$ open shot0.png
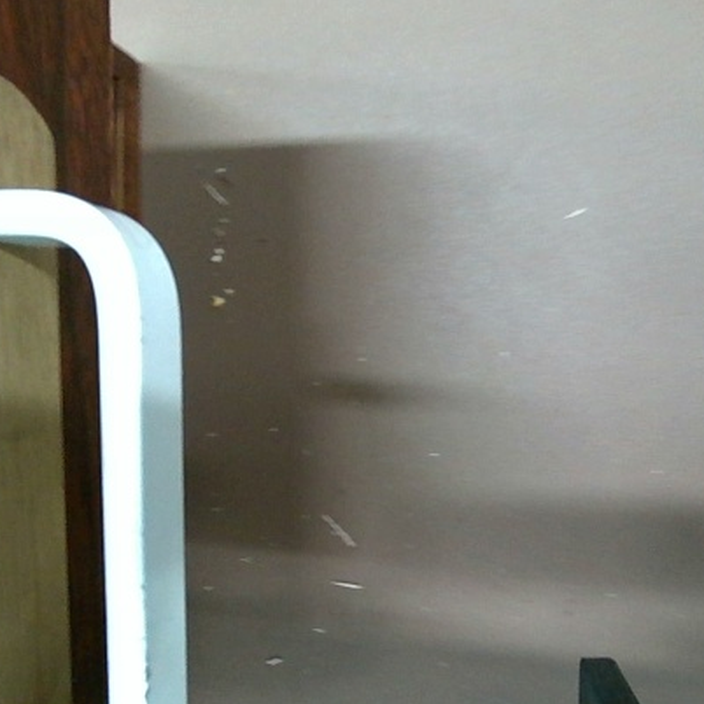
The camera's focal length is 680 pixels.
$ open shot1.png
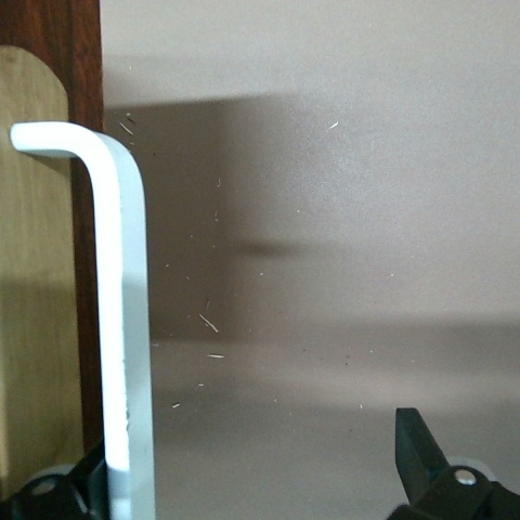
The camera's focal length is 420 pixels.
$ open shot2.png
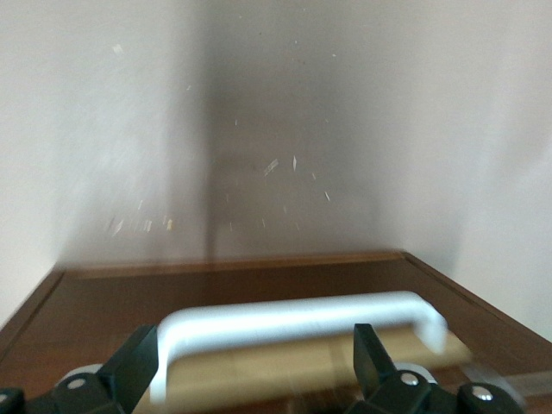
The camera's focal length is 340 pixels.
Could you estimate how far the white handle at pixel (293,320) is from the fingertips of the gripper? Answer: About 2 inches
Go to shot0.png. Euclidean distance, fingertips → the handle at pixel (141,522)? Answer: About 3 inches
